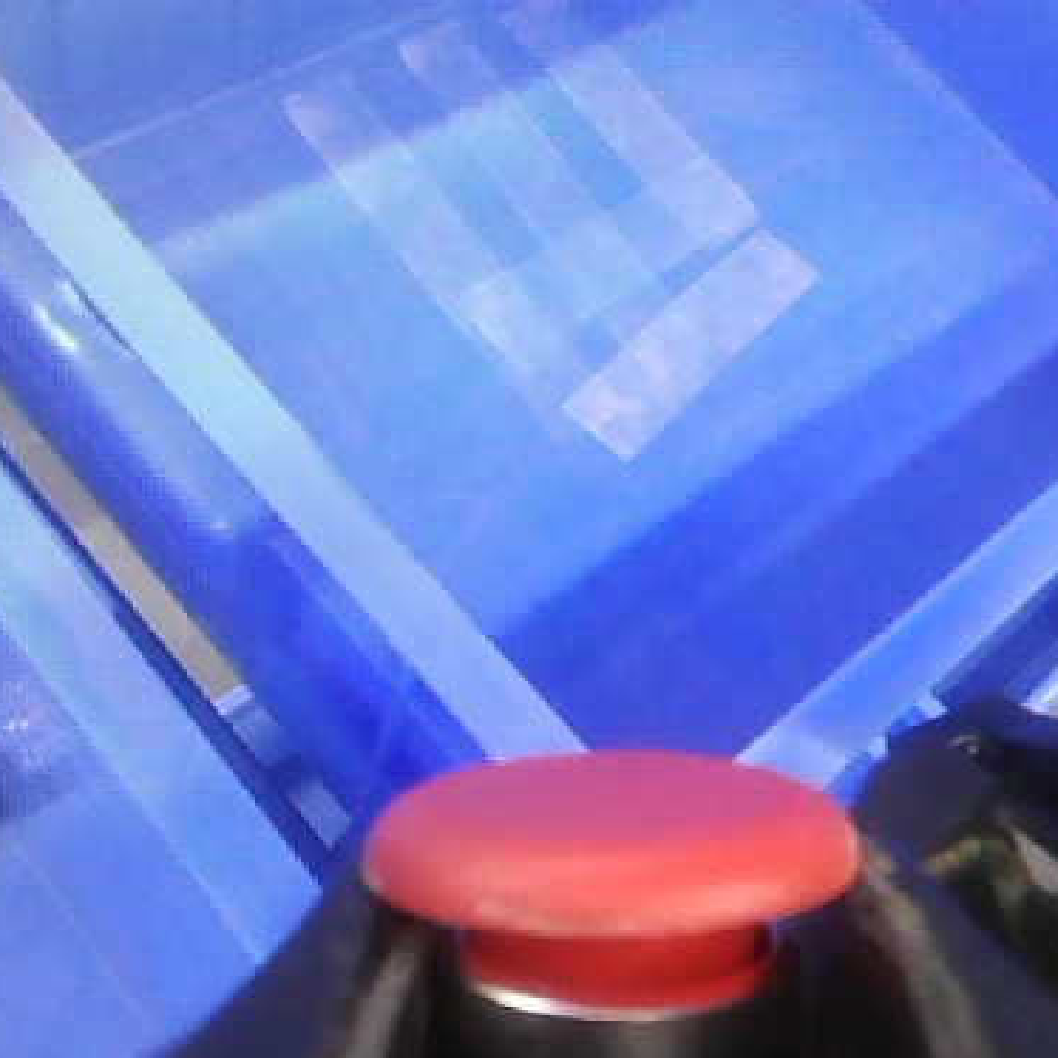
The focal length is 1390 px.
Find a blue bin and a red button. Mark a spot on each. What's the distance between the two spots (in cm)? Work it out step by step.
Blue bin: at (753, 381), depth ≈ 52.4 cm
Red button: at (602, 877), depth ≈ 8.3 cm
Gap in the image plane ≈ 11.6 cm
Depth gap = 52.4 - 8.3 = 44.1 cm
Distance = √(gap in the image plane² + depth gap²) = √(11.6² + 44.1²) = 45.6 cm
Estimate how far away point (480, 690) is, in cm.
25.4
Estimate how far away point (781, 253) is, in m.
0.55
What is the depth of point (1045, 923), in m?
0.16
